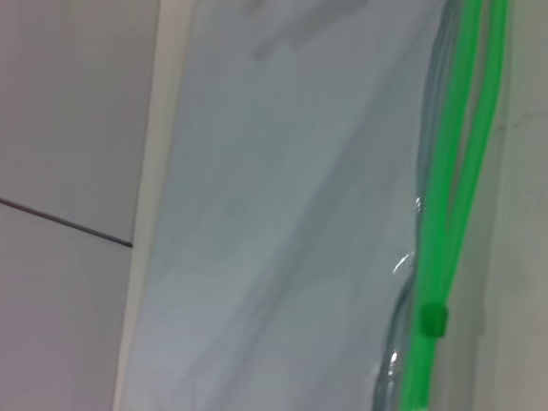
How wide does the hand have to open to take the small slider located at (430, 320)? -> 0.011 m
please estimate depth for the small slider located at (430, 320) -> 0.250 m
